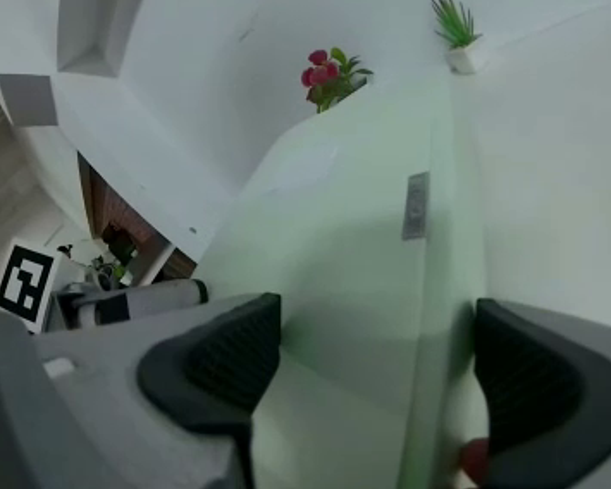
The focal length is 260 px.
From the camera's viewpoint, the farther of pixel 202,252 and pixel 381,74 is pixel 202,252.
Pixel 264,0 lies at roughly 36.3 centimetres from the camera.
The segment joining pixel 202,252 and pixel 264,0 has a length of 88.7 centimetres.
